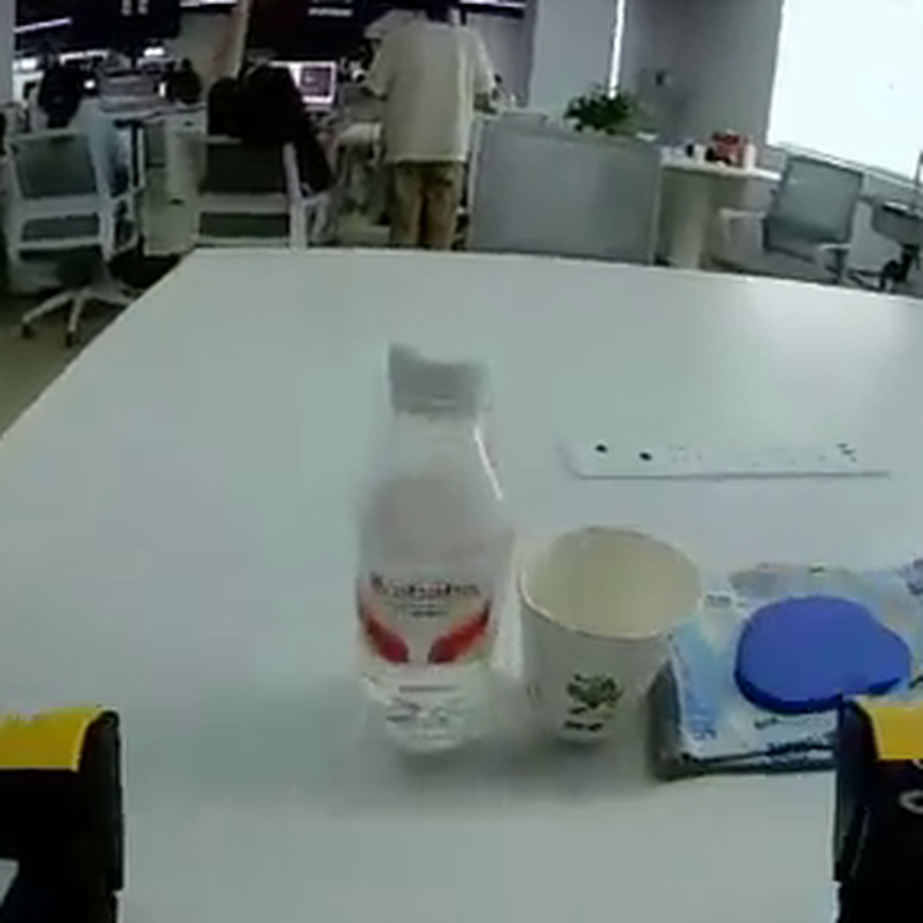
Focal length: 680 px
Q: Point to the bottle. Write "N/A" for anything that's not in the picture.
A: column 432, row 557
